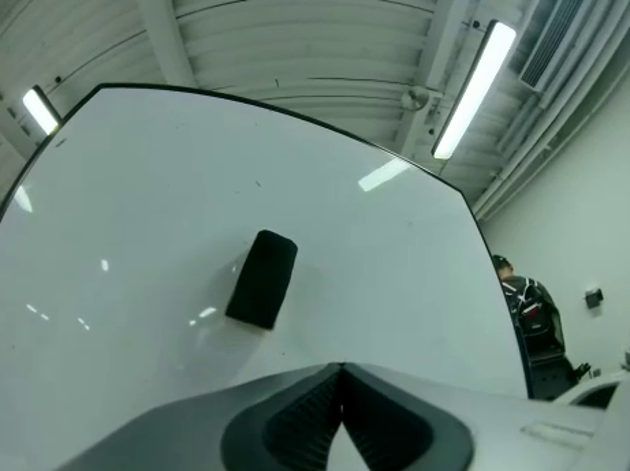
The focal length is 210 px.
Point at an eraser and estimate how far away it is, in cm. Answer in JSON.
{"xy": [263, 279], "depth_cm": 21.1}
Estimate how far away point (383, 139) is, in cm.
169.4
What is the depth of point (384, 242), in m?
0.371
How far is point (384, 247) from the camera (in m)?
0.365
